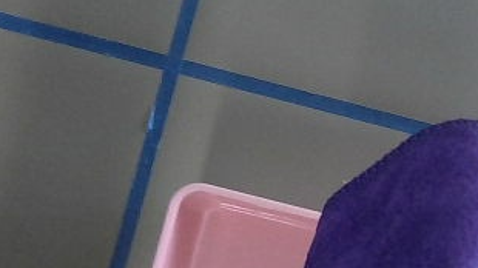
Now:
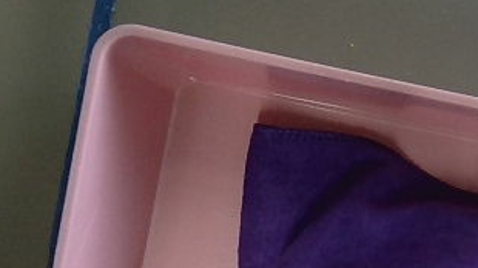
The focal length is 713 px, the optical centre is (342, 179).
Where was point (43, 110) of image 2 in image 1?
[97, 223]
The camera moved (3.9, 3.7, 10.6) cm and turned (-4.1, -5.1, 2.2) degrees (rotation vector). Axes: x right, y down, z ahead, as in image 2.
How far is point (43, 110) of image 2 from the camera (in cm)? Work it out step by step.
In image 1: (97, 223)
Lens distortion: small
Corrected for the turn = (97, 223) rotated by (4.1, 5.1, -2.2) degrees = (167, 179)
Disparity in x = 167 − 43 = 124 px
Pixels from centre = 167 − 342 = -175 px
Depth = (focal length × move right − pixels from centre × move ahead) / disparity = (713 × 3.9 − (-175) × 10.6) / 124 = (2780.7 − (-1855)) / 124 = 4635.7 / 124 = 37.4 cm
